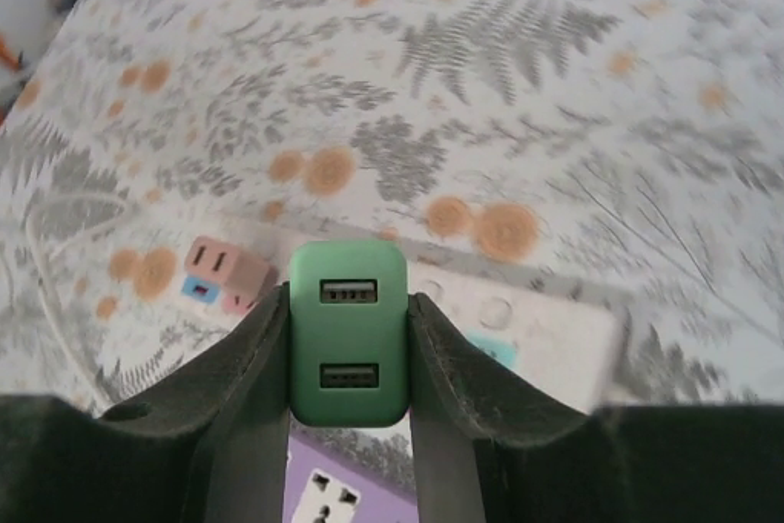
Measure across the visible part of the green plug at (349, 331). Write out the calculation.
True size ≈ 3.9 cm
Endpoints: (349, 241), (349, 427)
Size in the image = 427 - 241 = 186 px
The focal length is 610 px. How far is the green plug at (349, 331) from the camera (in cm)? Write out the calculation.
Depth = focal length × true size / size in the image = 610 × 3.9 / 186 = 12.8 cm
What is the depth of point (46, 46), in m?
0.811
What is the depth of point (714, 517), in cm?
3.1
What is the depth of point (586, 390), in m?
0.290
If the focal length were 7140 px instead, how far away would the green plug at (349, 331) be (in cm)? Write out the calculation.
Depth = focal length × true size / size in the image = 7140 × 3.9 / 186 = 149.7 cm
